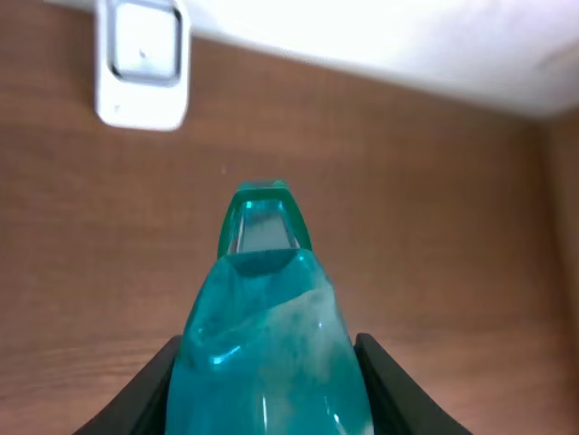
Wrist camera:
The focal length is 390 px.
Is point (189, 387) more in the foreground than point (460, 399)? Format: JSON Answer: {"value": true}
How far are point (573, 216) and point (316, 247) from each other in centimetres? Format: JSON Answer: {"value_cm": 63.8}
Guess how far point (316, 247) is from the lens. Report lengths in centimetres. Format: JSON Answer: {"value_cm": 56.8}
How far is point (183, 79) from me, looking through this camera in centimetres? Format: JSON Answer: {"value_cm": 44.1}
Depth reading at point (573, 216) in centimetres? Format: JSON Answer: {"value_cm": 85.2}
